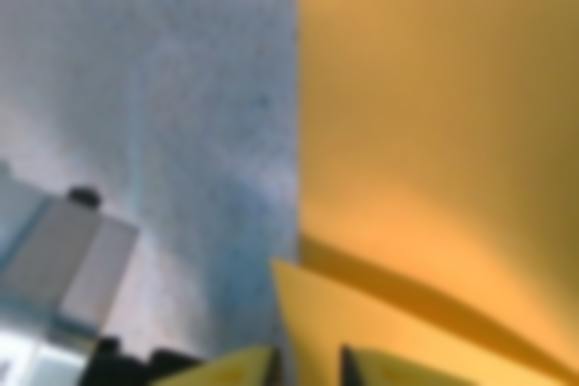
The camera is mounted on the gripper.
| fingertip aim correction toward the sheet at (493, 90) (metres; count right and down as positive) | 0.04, -0.04 |
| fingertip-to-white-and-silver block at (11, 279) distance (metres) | 0.06 |
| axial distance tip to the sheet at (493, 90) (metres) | 0.04 |
